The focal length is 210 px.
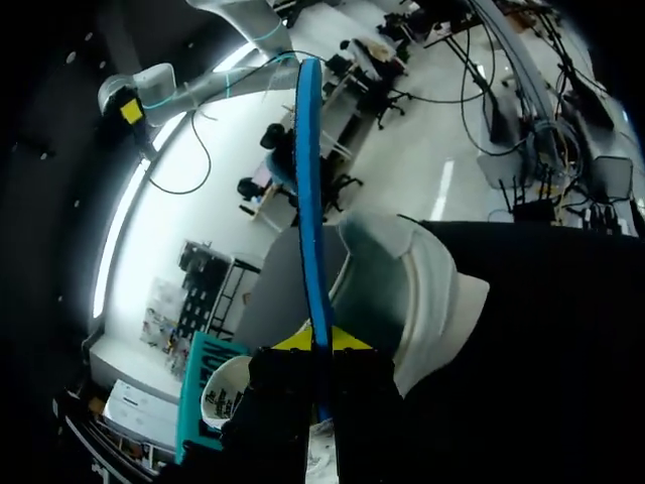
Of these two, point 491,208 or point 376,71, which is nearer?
point 491,208

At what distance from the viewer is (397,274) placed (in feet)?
0.399

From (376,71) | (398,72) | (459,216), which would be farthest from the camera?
(398,72)

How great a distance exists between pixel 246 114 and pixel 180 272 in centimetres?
249.6

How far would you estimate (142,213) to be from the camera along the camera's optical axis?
217.5cm

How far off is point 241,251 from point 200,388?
2.696m

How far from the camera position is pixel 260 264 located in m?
2.941

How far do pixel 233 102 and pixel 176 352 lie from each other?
394.6cm

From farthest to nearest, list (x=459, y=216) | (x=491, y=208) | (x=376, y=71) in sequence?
(x=376, y=71) > (x=459, y=216) > (x=491, y=208)

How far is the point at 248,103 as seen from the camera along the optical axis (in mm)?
2581

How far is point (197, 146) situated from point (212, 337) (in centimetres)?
294.1

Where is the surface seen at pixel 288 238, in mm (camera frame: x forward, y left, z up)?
(663, 108, 28)

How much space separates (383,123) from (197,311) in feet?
11.198

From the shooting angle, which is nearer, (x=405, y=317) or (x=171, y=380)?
(x=405, y=317)

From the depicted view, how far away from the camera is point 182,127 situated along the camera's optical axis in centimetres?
225.6

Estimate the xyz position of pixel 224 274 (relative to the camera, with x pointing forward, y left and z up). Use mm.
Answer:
(2401, 1213, -335)

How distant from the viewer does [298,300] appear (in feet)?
1.318

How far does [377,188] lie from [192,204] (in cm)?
235.5

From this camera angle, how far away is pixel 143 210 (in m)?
2.178

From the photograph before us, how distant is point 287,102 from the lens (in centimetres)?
281.1

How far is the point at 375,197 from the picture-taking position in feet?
5.911

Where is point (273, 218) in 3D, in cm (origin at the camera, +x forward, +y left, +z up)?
(295.1, 70.3, 41.4)

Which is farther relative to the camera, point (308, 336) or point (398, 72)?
point (398, 72)
